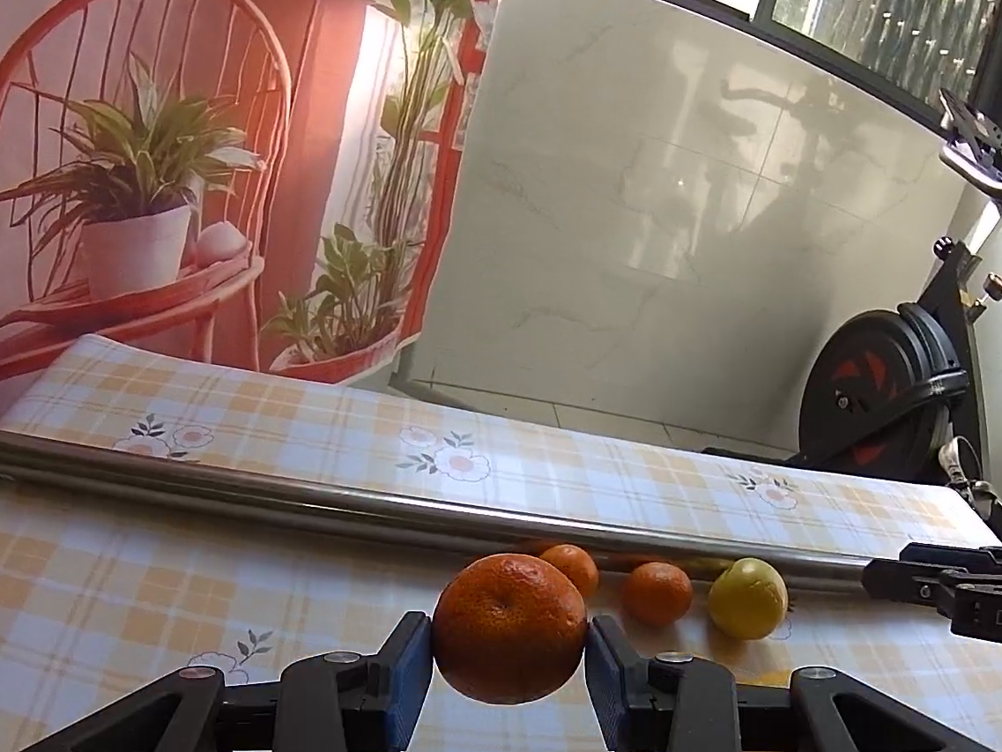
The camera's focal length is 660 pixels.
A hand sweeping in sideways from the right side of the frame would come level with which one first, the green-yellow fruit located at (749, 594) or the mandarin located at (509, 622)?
The green-yellow fruit
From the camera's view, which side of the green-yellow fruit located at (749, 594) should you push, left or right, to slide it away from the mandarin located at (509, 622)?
Left
